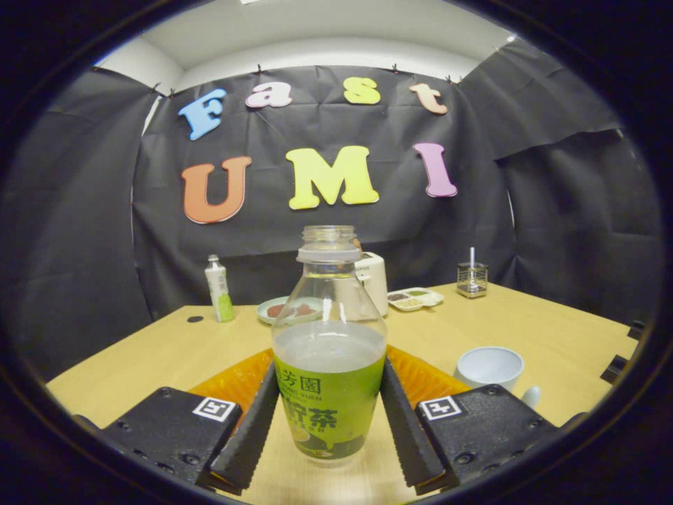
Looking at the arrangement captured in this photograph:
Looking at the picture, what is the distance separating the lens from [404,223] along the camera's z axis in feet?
2.719

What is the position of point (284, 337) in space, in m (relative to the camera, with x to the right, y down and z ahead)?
(-0.024, 0.046, 0.098)

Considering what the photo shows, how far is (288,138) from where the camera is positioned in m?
0.801

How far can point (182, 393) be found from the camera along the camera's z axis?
0.059 meters

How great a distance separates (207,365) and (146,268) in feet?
2.214

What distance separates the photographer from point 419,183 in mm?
833

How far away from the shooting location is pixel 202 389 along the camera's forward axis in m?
0.072

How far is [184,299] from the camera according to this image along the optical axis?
2.381 feet

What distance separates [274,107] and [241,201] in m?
0.547

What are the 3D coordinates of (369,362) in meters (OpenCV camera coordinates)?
(0.016, 0.058, 0.092)

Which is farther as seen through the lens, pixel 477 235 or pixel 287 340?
pixel 477 235

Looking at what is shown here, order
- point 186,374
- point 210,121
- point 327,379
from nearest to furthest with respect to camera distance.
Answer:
point 327,379 → point 186,374 → point 210,121

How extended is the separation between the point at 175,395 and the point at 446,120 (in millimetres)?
1319

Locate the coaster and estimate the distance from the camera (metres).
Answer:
[195,319], 0.557 metres

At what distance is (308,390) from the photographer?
87 millimetres

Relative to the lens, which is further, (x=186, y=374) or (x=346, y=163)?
(x=346, y=163)

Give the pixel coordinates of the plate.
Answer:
(289, 310)

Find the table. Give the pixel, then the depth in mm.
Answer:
(165,351), 321 mm

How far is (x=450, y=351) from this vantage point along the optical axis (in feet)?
1.008

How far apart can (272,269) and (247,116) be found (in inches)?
31.10
